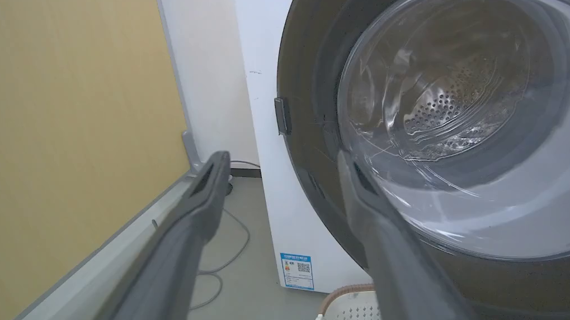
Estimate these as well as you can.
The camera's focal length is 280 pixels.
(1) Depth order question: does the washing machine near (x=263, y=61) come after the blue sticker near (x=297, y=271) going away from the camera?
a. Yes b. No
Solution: b.
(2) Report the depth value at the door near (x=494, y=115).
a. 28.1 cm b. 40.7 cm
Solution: b.
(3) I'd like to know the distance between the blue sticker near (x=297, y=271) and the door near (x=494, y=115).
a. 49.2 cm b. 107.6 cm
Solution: a.
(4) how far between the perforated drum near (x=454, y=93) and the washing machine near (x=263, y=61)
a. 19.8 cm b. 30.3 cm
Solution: b.
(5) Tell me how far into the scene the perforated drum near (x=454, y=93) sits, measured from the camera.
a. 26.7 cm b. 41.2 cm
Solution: b.
